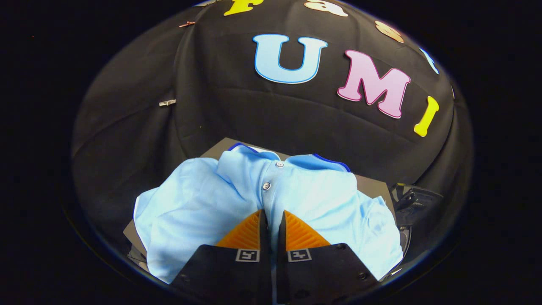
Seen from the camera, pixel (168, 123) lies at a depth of 68.4 centimeters.
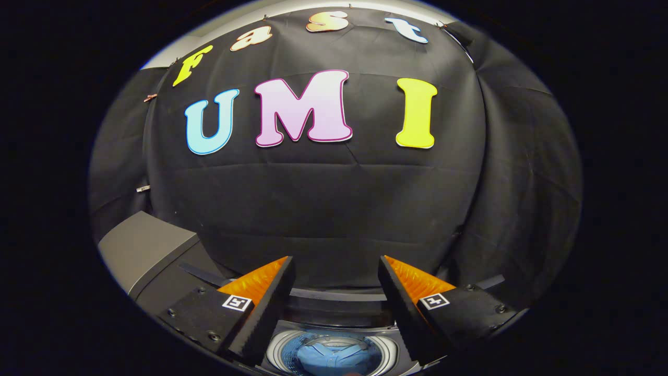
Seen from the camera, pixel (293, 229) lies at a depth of 68.5 centimeters.
